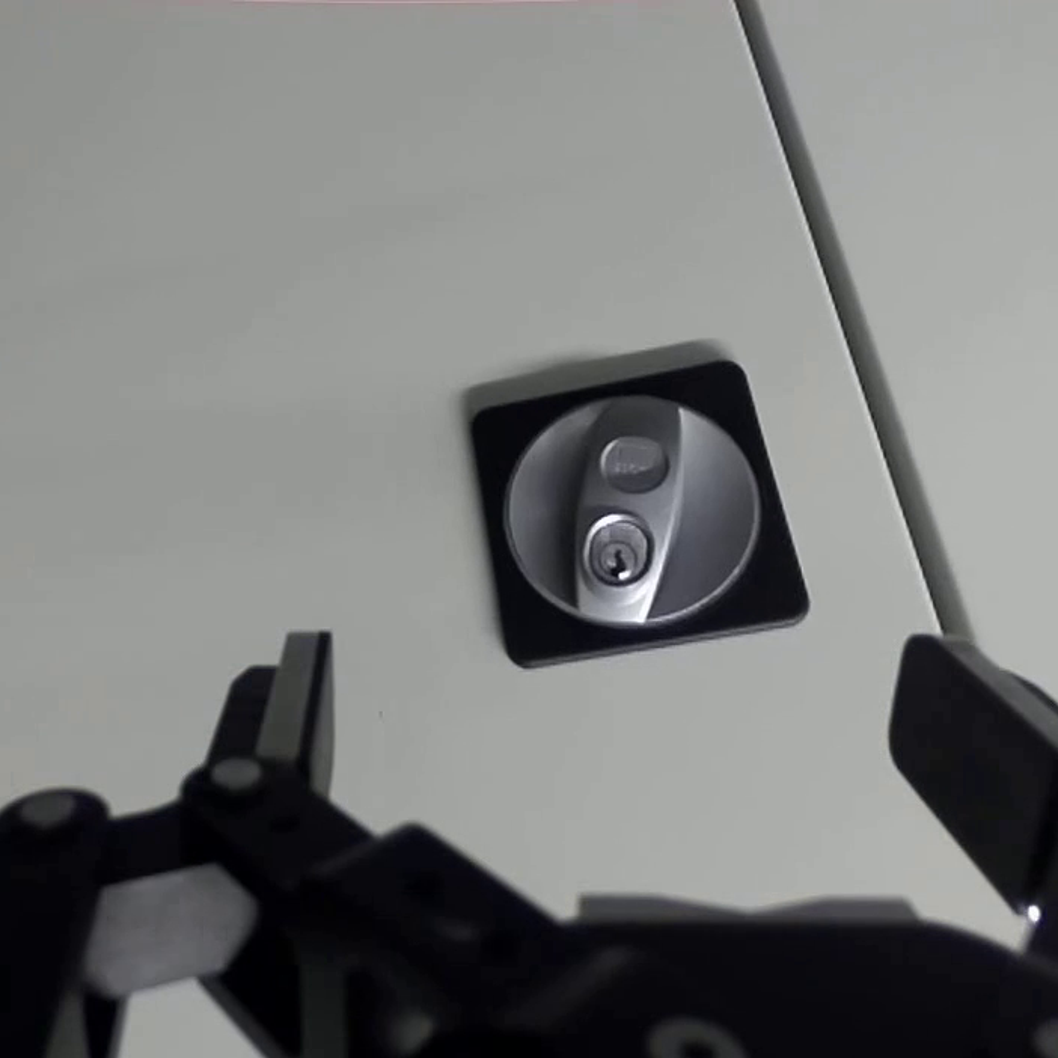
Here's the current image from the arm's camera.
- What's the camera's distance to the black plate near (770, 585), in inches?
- 11.7 inches
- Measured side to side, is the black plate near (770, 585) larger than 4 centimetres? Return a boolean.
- true
